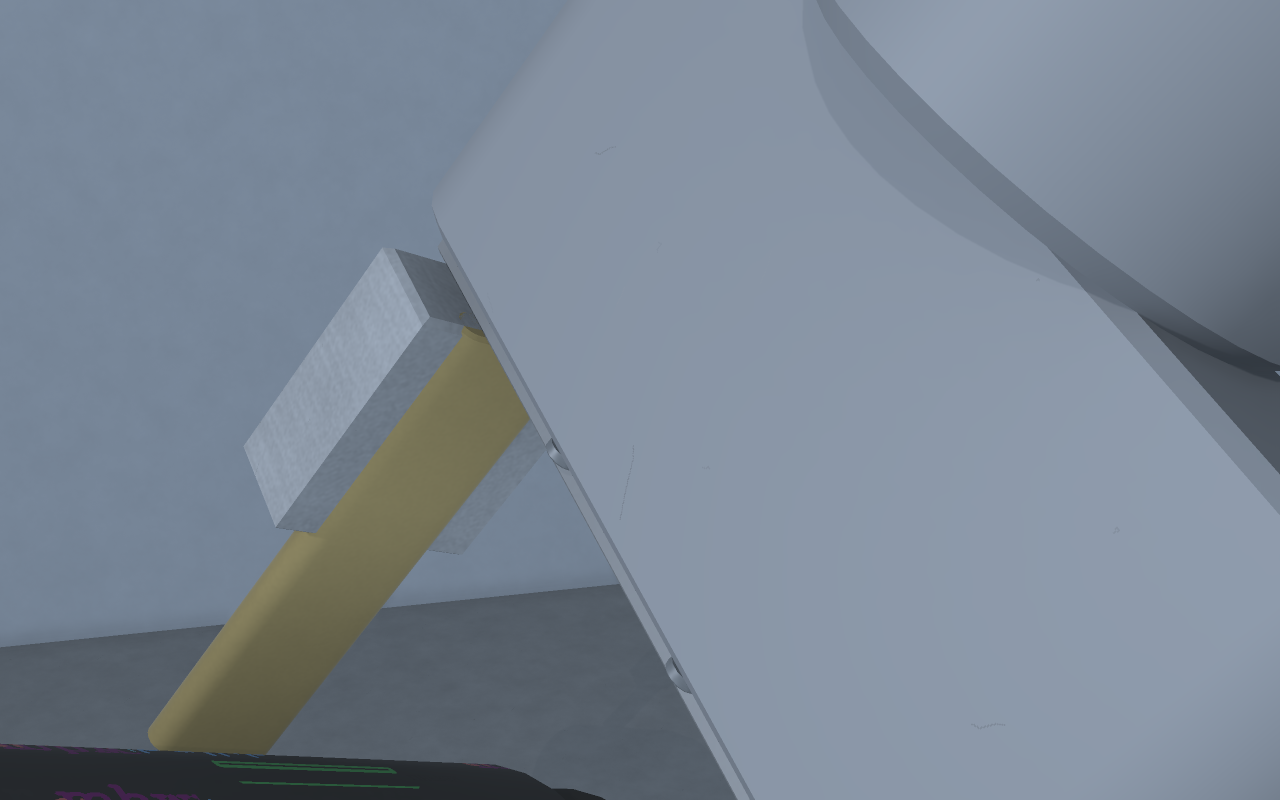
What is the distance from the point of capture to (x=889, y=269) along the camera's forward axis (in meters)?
0.18

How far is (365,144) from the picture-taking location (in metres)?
3.04

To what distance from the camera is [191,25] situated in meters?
2.92

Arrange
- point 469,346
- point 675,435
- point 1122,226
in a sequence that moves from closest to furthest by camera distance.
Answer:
point 1122,226, point 675,435, point 469,346

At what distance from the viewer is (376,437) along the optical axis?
0.24 m

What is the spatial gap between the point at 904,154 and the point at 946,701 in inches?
2.16

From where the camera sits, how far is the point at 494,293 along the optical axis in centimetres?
22.1

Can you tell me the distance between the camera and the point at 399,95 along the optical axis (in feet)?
9.95

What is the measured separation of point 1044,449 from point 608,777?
2.65m

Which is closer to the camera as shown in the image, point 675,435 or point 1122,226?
point 1122,226

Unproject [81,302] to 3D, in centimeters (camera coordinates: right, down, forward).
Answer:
(-95.5, -16.7, 301.7)

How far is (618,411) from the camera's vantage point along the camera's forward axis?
20.2 centimetres

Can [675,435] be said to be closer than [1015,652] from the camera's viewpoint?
No

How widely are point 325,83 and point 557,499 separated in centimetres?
88.7

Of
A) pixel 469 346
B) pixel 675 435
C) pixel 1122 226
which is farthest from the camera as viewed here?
pixel 469 346

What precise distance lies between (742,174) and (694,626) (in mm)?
50

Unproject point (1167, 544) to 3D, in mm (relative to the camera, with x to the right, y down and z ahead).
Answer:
(45, 12, 150)

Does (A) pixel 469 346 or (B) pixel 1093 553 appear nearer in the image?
(B) pixel 1093 553

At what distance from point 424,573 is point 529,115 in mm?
3145

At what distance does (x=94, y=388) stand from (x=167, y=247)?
0.28m

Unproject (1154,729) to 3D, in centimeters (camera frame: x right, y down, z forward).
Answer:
(4.3, 2.8, 14.8)

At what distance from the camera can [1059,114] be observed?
150mm

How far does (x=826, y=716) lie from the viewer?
0.567ft
